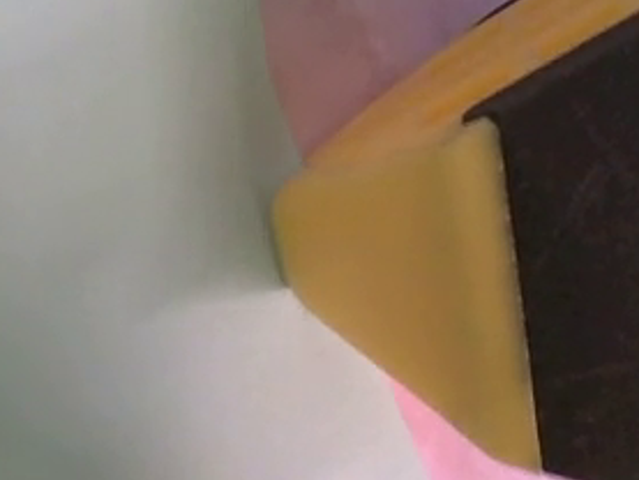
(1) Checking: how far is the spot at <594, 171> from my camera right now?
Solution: ~0.065 m
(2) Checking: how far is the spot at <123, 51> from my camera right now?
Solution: ~0.100 m
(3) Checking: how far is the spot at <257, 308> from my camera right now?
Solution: ~0.115 m
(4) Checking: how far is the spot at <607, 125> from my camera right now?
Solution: ~0.064 m
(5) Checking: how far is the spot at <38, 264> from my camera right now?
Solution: ~0.093 m
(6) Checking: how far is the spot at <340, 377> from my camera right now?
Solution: ~0.126 m
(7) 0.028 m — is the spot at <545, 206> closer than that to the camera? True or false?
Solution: false
